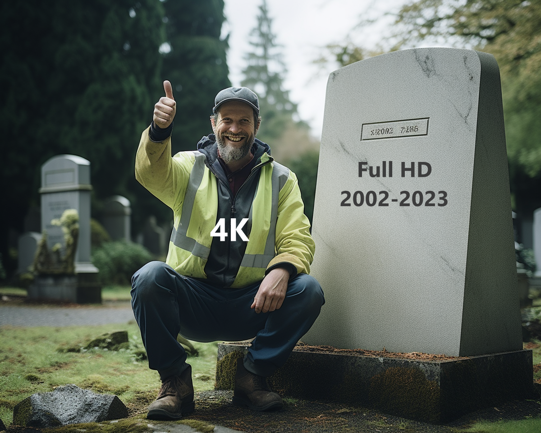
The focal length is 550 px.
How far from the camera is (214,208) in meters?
2.68

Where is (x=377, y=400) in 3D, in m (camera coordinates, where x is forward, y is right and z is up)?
(2.55, 0.49, -0.85)

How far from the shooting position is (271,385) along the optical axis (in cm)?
292

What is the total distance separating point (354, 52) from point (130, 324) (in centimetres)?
567

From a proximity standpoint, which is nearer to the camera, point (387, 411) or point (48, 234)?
point (387, 411)

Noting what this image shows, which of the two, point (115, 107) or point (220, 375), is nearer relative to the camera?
point (220, 375)

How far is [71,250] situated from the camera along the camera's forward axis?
356 inches

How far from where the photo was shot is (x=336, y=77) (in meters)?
3.20

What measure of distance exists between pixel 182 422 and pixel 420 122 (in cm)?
185

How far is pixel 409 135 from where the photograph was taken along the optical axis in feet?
9.40

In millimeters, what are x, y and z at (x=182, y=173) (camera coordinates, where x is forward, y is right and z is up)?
(2742, -438, 215)

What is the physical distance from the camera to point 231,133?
9.25 ft

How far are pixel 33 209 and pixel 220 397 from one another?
12.6 meters

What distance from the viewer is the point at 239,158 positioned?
283cm

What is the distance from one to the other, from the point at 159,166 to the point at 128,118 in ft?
42.6

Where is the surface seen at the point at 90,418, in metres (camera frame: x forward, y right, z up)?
(2.32, -0.76, -0.85)

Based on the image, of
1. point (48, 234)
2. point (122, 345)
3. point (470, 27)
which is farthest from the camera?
point (48, 234)

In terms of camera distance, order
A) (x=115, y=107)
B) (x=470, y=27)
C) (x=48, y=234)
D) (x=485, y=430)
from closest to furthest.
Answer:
(x=485, y=430) < (x=470, y=27) < (x=48, y=234) < (x=115, y=107)

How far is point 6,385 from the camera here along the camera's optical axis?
10.2 ft

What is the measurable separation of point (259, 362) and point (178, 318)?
0.43 meters

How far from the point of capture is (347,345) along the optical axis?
2963 millimetres

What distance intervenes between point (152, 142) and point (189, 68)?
18.5m

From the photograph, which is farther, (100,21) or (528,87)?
(100,21)
